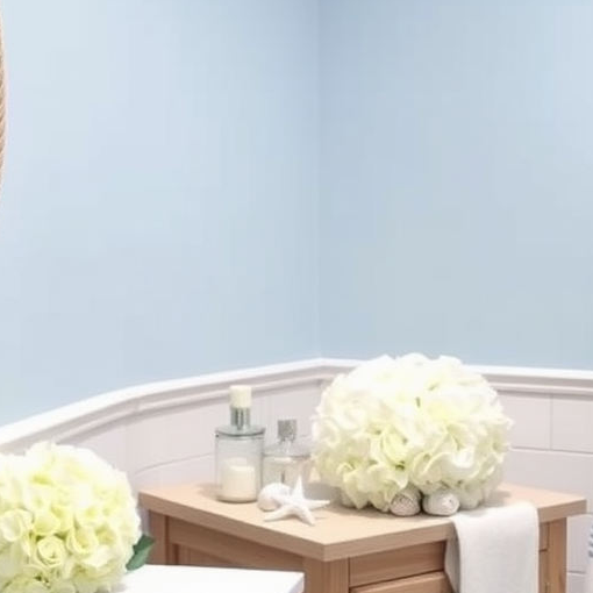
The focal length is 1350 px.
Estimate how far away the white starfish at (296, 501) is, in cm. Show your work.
Endpoints: (256, 503), (327, 503)
Actual size ≈ 12.1 cm
Apparent size = 327 - 256 = 71 px
Distance from the camera = focal length * actual size / apparent size = 1350 * 12.1 / 71 = 230.1 cm
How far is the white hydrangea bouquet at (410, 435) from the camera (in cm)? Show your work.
Endpoints: (311, 434), (508, 434)
Actual size ≈ 34.4 cm
Apparent size = 508 - 311 = 197 px
Distance from the camera = focal length * actual size / apparent size = 1350 * 34.4 / 197 = 235.7 cm
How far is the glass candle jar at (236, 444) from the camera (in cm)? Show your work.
Endpoints: (242, 384), (236, 503)
Actual size ≈ 21.3 cm
Apparent size = sqrt((242 - 236)^2 + (503 - 384)^2) = 119 px
Distance from the camera = focal length * actual size / apparent size = 1350 * 21.3 / 119 = 241.6 cm
